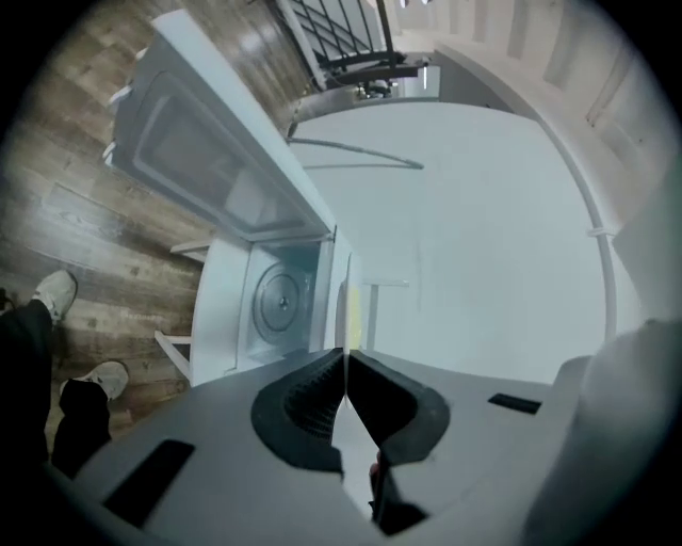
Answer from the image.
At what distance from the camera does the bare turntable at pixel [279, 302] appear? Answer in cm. About 44 cm.
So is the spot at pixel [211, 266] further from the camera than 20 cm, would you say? Yep
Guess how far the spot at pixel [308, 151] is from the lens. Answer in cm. Its depth is about 85 cm.
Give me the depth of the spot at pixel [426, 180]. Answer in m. Estimated at 0.61 m.
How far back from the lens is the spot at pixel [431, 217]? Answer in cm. The camera is 58 cm from the spot at pixel [431, 217].
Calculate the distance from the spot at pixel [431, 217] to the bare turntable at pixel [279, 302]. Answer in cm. 63 cm
